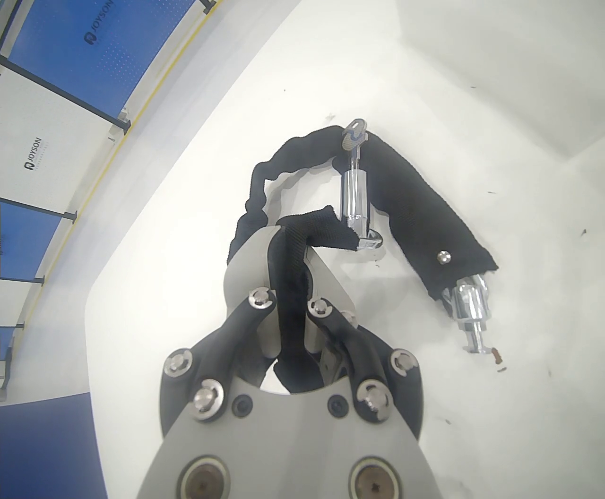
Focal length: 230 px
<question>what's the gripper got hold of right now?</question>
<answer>It's gripping part of a black fabric sleeve with chrome metal fittings.</answer>
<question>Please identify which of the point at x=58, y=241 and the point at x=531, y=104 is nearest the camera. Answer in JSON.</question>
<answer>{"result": "point at x=531, y=104"}</answer>
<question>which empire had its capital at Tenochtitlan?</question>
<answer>The Aztec Empire had its capital at Tenochtitlan.</answer>
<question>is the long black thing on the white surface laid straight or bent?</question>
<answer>Bent into a curve</answer>
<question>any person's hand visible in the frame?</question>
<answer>No, no hand visible</answer>
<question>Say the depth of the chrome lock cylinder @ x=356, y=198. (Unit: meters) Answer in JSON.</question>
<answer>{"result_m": 0.134}</answer>
